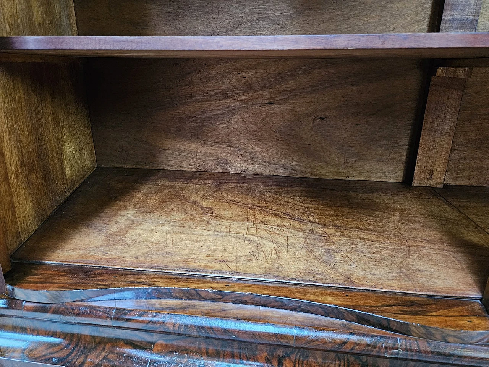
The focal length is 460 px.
Width-wise, the wooden batten at (439, 125) comes in at 6.7 cm.
Lengthwise, the wooden batten at (439, 125) comes in at around 25.0 cm.
